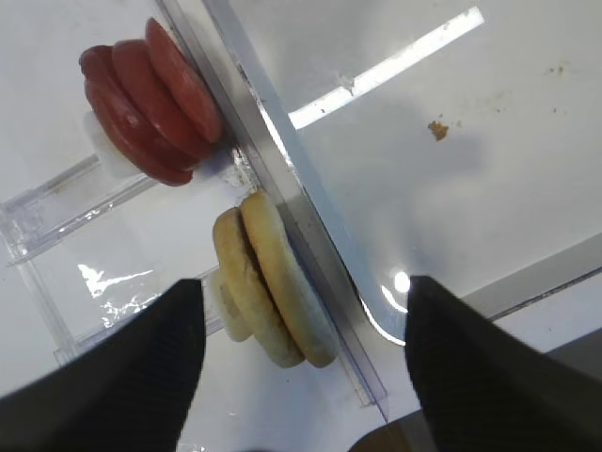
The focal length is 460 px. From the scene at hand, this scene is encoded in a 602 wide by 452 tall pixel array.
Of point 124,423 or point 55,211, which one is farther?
point 55,211

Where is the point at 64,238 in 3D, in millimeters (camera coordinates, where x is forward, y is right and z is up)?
(308, -158, -23)

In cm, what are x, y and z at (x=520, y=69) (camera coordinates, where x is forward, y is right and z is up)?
(26.0, 12.2, 7.6)

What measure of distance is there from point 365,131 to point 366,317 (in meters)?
0.11

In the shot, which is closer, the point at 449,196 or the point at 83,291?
the point at 449,196

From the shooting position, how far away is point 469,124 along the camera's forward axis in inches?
10.48

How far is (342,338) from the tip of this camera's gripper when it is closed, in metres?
0.18

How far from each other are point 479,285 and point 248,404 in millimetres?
163

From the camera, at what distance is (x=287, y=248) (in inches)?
7.71

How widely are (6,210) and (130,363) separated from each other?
291 mm

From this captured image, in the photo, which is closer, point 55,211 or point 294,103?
point 294,103

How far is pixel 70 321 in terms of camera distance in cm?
31.2

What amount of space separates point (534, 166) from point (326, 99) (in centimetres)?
12.5

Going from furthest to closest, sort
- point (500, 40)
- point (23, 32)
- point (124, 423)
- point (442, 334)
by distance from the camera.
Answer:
1. point (23, 32)
2. point (500, 40)
3. point (442, 334)
4. point (124, 423)

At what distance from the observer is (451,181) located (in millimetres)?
270

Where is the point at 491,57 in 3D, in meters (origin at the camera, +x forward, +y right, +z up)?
(0.262, 0.107, 0.083)

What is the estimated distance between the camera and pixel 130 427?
0.242 ft

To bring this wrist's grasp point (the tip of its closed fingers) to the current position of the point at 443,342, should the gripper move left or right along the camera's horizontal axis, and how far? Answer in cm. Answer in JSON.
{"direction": "right", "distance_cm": 2.7}

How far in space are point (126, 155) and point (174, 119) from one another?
0.103 ft

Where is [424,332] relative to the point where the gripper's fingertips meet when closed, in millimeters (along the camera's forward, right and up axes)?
(-17, 26, -1)

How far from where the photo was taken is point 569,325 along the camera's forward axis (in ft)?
0.88

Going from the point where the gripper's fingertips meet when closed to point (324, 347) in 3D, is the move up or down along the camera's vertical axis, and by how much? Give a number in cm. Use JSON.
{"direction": "down", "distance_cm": 3.4}

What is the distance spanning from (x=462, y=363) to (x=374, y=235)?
0.20 metres

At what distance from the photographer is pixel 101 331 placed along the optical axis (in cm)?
30.9

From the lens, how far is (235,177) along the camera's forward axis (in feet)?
0.95

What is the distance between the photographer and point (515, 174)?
26.5 centimetres

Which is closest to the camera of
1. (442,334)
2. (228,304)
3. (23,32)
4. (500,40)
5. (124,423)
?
(124,423)
